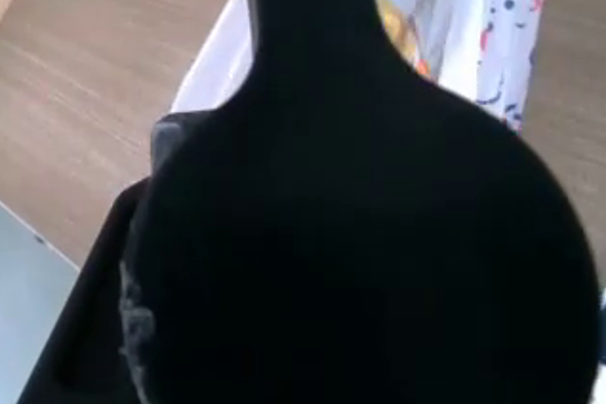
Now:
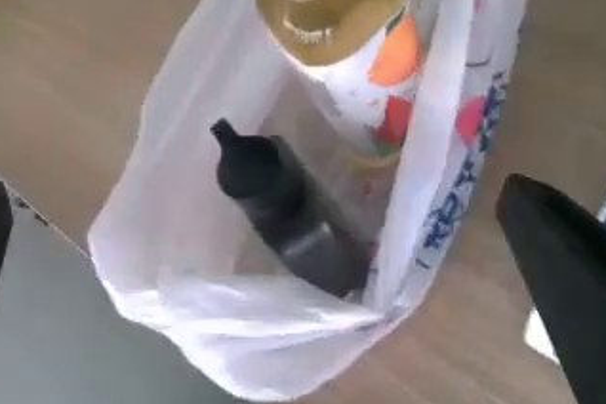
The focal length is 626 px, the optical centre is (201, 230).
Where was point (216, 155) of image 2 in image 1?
hidden
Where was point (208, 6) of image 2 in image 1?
[212, 46]
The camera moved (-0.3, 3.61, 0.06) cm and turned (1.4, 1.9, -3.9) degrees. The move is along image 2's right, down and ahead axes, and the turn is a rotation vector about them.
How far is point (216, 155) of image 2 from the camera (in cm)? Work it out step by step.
Same point in image 1: hidden, so can't triangulate
Depth ≈ 38.7 cm
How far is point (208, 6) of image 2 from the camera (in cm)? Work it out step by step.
Same point in image 1: (212, 46)
Lens distortion: small
Corrected for the turn = (212, 46) rotated by (-1.4, -1.9, 3.9) degrees = (203, 63)
Disparity in y = 63 − 6 = 57 px
Pixels from centre = 63 − 230 = -167 px
Depth = (focal length × move down − pixels from centre × move ahead) / disparity = (626 × 3.61 − (-167) × 0.06) / 57 = (2259.86 − (-10.02)) / 57 = 2269.88 / 57 = 39.8 cm
